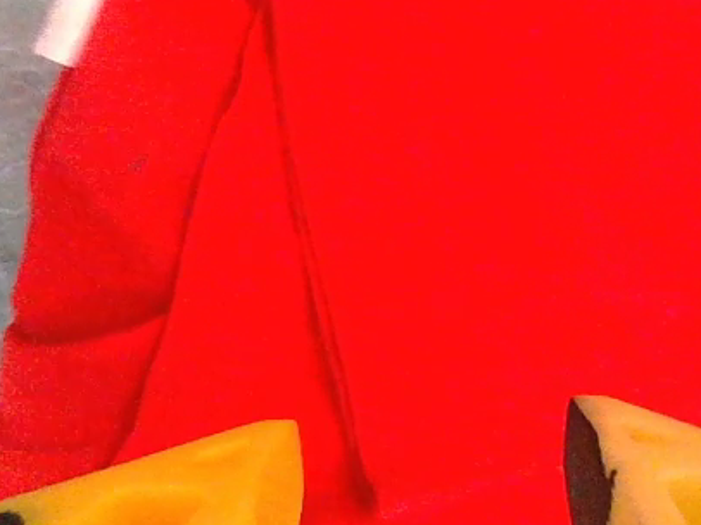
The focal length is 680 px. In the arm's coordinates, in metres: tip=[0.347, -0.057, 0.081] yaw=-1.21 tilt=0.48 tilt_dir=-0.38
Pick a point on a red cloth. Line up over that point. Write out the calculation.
Red cloth: at (587, 95)
Going straight down, the gripper lands at: (336, 305)
Gap right in the picture ≈ 0.065 m
Gap up in the picture ≈ 0.048 m
Picture right, in the arm's axes = (cos(yaw), sin(yaw)) = (cos(-1.21), sin(-1.21)) = (0.353, -0.936)
Picture up, in the arm's axes = (-sin(yaw), cos(yaw)) = (0.936, 0.353)
Move = gap right · picture right + gap up · picture up = 0.065 · (0.353, -0.936) + 0.048 · (0.936, 0.353) = (0.068, -0.044) m
Target = tip + move = (0.347, -0.057) + (0.068, -0.044) = (0.415, -0.101) m
Length of the move = √(0.068² + (-0.044)²) = 0.081 m
Lined up before moving (within 0.02 m)? 0.081 ≥ 0.02, so no
